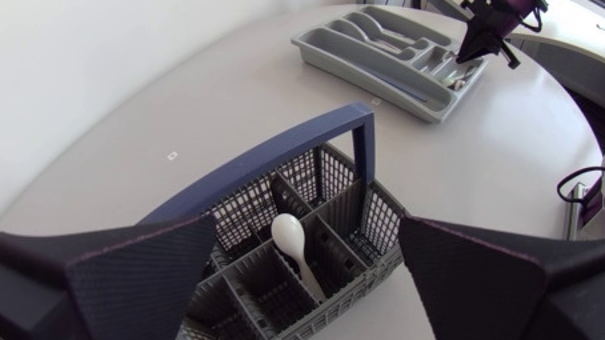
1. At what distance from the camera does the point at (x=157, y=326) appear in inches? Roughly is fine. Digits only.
3
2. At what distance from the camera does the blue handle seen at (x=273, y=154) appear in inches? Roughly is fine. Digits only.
7
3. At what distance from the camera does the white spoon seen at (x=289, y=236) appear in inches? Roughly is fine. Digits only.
10
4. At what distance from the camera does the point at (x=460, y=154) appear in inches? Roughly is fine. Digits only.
17
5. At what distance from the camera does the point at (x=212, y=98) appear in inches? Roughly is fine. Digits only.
23
